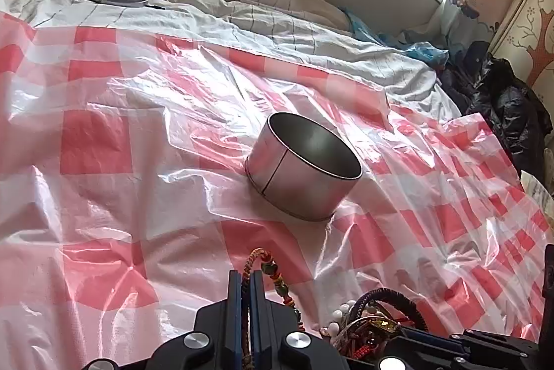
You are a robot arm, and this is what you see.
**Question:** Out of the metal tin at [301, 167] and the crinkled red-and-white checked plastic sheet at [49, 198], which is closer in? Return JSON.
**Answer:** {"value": "crinkled red-and-white checked plastic sheet"}

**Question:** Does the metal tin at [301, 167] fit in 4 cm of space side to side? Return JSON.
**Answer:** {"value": false}

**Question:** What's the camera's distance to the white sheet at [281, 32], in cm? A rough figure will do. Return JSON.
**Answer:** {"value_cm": 66}

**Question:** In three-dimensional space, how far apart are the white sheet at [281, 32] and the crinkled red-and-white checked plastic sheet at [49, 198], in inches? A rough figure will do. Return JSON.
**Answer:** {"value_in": 27}

